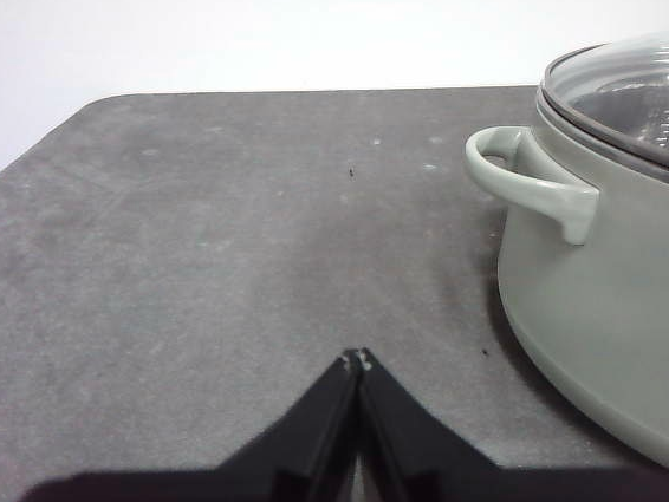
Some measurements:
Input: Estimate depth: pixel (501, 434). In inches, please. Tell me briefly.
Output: In this image, the depth of pixel (501, 434) is roughly 10.1in.
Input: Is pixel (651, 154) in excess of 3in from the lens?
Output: Yes
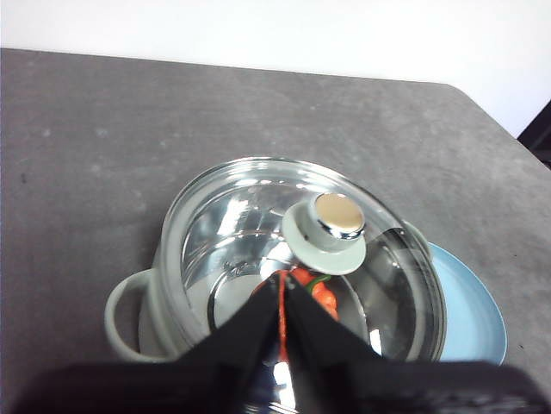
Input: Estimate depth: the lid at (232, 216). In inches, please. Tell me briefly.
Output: In this image, the depth of the lid at (232, 216) is roughly 15.1in.
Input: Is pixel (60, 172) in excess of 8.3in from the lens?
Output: Yes
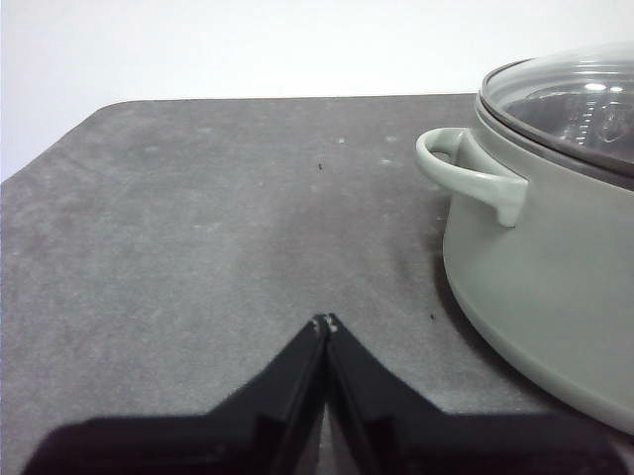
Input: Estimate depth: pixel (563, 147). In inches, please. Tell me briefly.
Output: In this image, the depth of pixel (563, 147) is roughly 7.4in.
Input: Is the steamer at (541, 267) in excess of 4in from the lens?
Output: Yes
